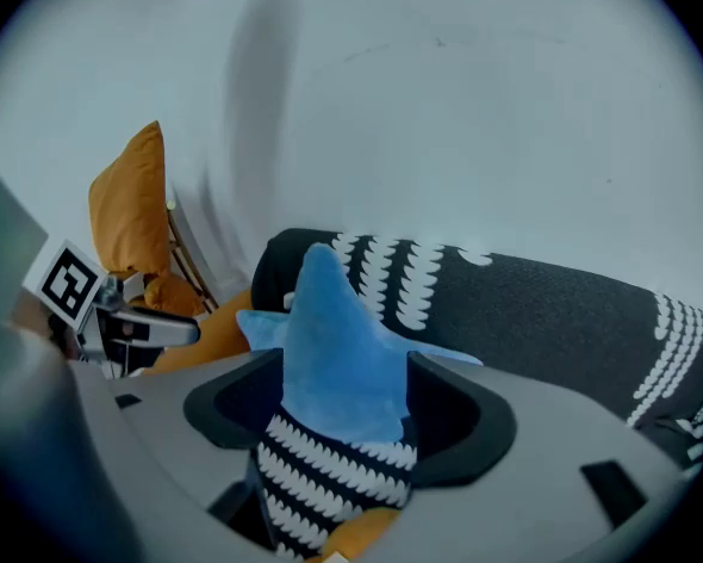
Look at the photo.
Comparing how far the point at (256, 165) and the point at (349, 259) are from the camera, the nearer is the point at (349, 259).
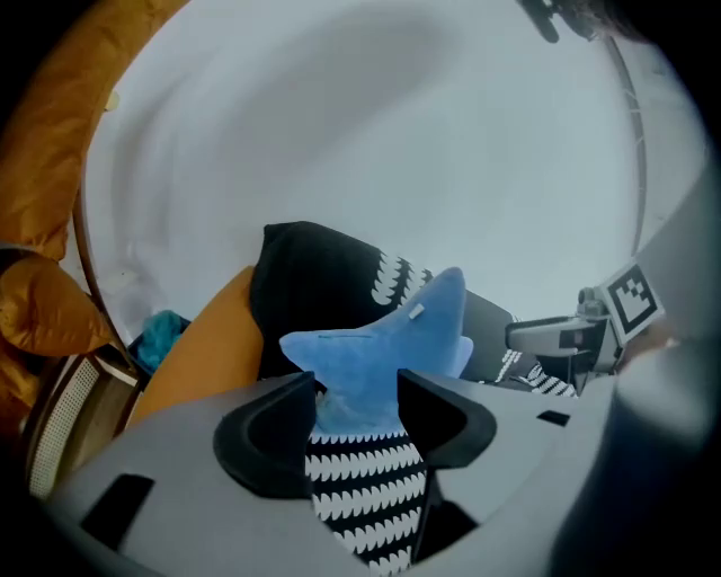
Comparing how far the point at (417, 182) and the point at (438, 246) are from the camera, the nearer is the point at (417, 182).
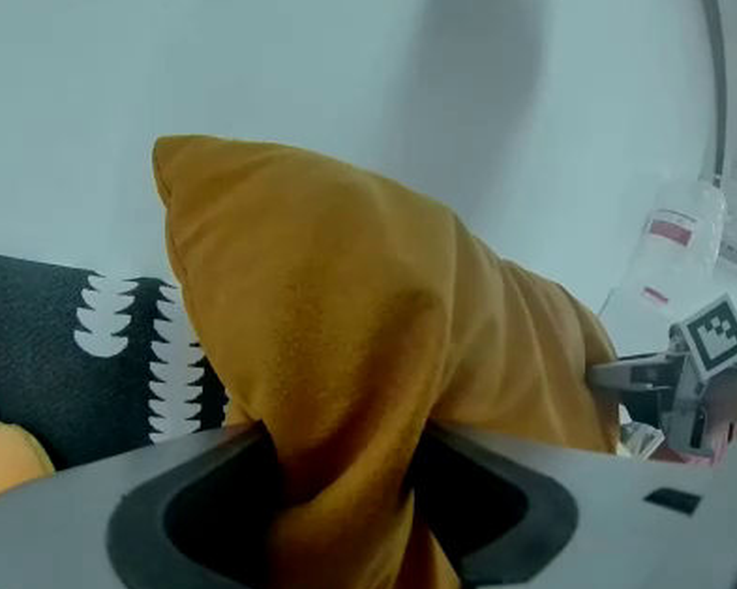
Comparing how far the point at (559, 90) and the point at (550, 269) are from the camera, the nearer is the point at (559, 90).
